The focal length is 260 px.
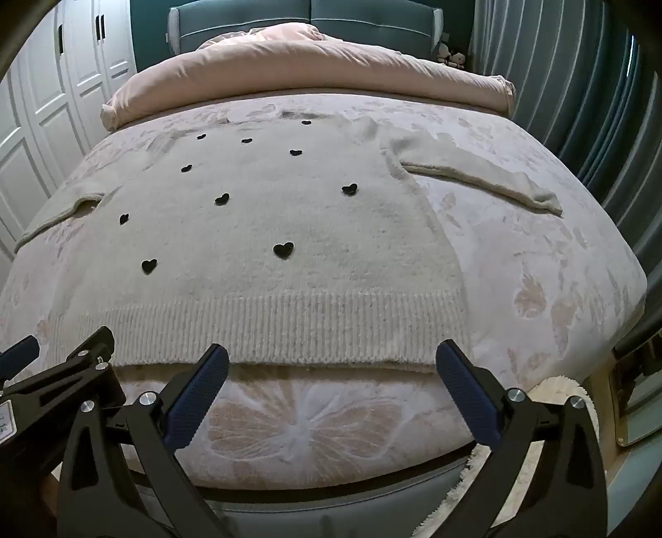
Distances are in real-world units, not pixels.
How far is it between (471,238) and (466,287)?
0.079m

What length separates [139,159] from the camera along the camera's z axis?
1.330 ft

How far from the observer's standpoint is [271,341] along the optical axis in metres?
0.190

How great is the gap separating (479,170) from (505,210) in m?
0.119

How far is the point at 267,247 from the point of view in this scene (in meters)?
0.253

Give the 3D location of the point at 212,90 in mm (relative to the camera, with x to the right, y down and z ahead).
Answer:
(-405, -619, 645)

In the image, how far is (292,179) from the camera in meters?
0.333

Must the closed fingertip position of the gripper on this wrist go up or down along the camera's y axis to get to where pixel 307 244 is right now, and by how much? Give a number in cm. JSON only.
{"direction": "up", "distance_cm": 6.3}

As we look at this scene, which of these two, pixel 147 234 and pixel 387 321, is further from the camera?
pixel 147 234

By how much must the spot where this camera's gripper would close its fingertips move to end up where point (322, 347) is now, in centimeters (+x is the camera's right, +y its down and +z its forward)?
(-0.7, 2.1, 6.0)

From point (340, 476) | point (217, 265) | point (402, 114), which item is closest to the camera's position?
point (340, 476)

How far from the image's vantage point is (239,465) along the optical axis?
5.50 inches

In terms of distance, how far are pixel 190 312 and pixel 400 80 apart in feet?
3.253

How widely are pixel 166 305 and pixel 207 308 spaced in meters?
0.046

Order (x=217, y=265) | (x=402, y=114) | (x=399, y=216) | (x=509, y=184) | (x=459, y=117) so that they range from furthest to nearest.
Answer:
(x=459, y=117) → (x=402, y=114) → (x=509, y=184) → (x=399, y=216) → (x=217, y=265)

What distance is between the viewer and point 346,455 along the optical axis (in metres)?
0.154

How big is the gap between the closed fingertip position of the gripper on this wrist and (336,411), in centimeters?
7.7

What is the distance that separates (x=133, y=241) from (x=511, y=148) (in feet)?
2.903

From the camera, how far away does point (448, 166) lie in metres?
0.389

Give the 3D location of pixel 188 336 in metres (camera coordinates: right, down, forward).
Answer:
(-0.121, 0.056, 0.188)

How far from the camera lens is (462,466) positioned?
6.20 inches

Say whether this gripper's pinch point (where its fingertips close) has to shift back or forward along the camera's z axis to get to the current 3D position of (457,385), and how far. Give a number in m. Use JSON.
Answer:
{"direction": "back", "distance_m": 0.042}

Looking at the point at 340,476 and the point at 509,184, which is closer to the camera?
the point at 340,476

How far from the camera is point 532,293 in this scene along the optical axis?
0.228m

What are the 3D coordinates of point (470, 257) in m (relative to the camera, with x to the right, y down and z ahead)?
(0.155, -0.015, 0.254)

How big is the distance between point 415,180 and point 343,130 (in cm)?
21.1
